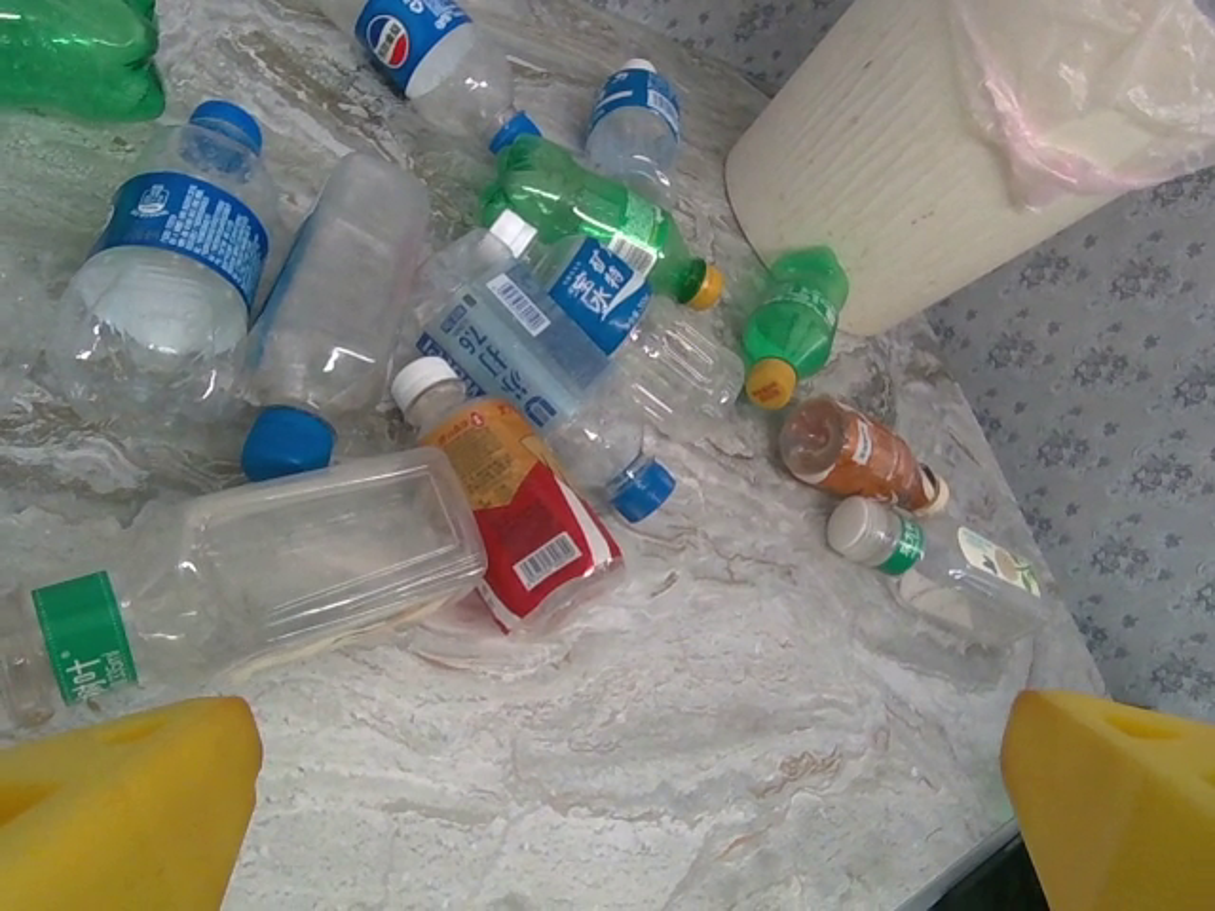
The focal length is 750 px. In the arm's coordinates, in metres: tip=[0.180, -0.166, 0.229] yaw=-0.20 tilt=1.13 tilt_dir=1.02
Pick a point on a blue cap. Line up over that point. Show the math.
Blue cap: at (289, 441)
Going straight down, the gripper lands at: (245, 853)
Gap right in the image ~ -0.027 m (measured in the arm's xy plane; from this camera angle, the point appears right of the landing spot)
Gap up in the image ~ 0.132 m
Image right, in the arm's axes = (cos(yaw), sin(yaw)) = (cos(-0.20), sin(-0.20)) = (0.980, -0.199)
Image up, in the arm's axes = (-sin(yaw), cos(yaw)) = (0.199, 0.980)
Move = gap right * image right + gap up * image up = -0.027 * (0.980, -0.199) + 0.132 * (0.199, 0.980) = (0.000, 0.135) m
Target = tip + move = (0.180, -0.166) + (0.000, 0.135) = (0.180, -0.031) m
Length of the move = sqrt(0.000**2 + 0.135**2) = 0.135 m
Lined up before moving (within 0.02 m)? 0.135 >= 0.02, so no
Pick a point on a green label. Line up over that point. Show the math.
Green label: at (90, 659)
Going straight down, the gripper lands at: (245, 853)
Gap right in the image ~ -0.062 m
Gap up in the image ~ 0.045 m
Image right, in the arm's axes = (cos(yaw), sin(yaw)) = (cos(-0.20), sin(-0.20)) = (0.980, -0.199)
Image up, in the arm's axes = (-sin(yaw), cos(yaw)) = (0.199, 0.980)
Move = gap right * image right + gap up * image up = -0.062 * (0.980, -0.199) + 0.045 * (0.199, 0.980) = (-0.052, 0.056) m
Target = tip + move = (0.180, -0.166) + (-0.052, 0.056) = (0.128, -0.110) m
Length of the move = sqrt((-0.052)**2 + 0.056**2) = 0.076 m
Lined up before moving (within 0.02 m)? 0.076 >= 0.02, so no
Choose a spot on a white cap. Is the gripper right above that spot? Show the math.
White cap: at (428, 371)
Going straight down, the gripper lands at: (245, 853)
Gap right in the image ~ 0.022 m
Gap up in the image ~ 0.193 m
Image right, in the arm's axes = (cos(yaw), sin(yaw)) = (cos(-0.20), sin(-0.20)) = (0.980, -0.199)
Image up, in the arm's axes = (-sin(yaw), cos(yaw)) = (0.199, 0.980)
Move = gap right * image right + gap up * image up = 0.022 * (0.980, -0.199) + 0.193 * (0.199, 0.980) = (0.060, 0.185) m
Target = tip + move = (0.180, -0.166) + (0.060, 0.185) = (0.240, 0.019) m
Length of the move = sqrt(0.060**2 + 0.185**2) = 0.194 m
Lined up (within 0.02 m)? 0.194 >= 0.02, so no
